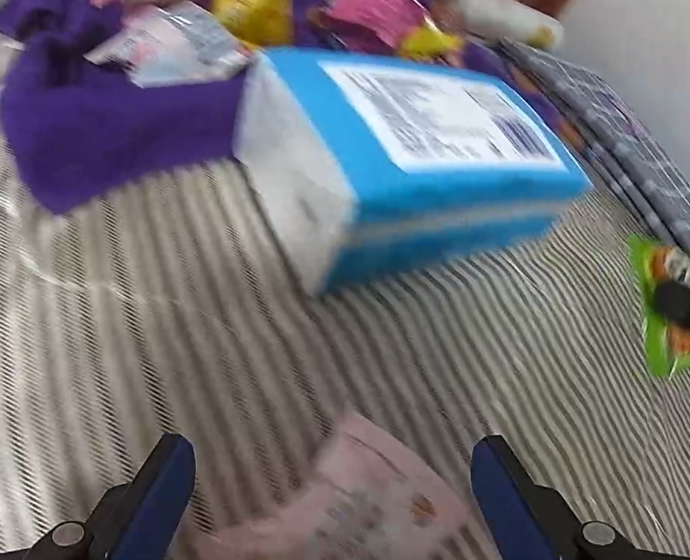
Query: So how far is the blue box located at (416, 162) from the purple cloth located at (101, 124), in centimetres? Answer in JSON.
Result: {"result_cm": 11.8}
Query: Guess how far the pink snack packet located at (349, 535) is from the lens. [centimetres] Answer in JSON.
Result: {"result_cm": 12.4}
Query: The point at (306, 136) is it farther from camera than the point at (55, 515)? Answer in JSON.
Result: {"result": true}
